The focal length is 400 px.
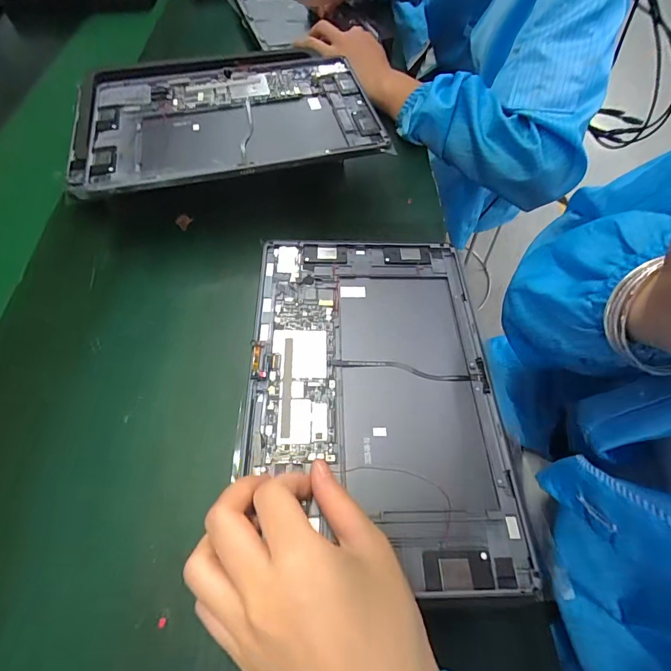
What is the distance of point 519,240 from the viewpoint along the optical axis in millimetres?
1214

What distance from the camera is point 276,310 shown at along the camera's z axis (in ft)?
1.010

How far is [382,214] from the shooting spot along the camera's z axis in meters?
0.411

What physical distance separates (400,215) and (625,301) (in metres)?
0.253

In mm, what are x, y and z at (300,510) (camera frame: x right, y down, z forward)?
(-17, 82, 190)

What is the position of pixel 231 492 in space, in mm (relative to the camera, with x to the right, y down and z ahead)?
(-52, 79, 205)

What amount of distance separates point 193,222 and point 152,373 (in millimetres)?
159

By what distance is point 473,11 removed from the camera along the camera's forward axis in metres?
0.547

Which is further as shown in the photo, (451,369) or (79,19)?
(79,19)

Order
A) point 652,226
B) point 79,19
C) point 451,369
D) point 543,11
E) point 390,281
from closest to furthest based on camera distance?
point 652,226 → point 451,369 → point 390,281 → point 543,11 → point 79,19

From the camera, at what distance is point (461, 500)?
0.796ft

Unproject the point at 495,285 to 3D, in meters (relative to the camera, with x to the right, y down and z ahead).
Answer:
(0.514, -0.162, 1.268)

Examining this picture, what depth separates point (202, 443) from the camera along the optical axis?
31.1 centimetres

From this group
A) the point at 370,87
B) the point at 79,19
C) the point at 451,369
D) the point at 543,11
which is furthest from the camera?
the point at 79,19

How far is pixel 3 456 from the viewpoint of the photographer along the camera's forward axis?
10.90 inches

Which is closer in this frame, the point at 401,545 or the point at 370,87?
the point at 401,545

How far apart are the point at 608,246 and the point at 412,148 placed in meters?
0.296

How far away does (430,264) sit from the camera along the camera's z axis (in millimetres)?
339

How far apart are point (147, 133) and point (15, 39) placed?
67.6 cm

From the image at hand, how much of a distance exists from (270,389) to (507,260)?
117.0cm

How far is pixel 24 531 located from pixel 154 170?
0.275 meters

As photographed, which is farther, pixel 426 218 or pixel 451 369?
pixel 426 218

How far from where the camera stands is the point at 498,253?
1.241m
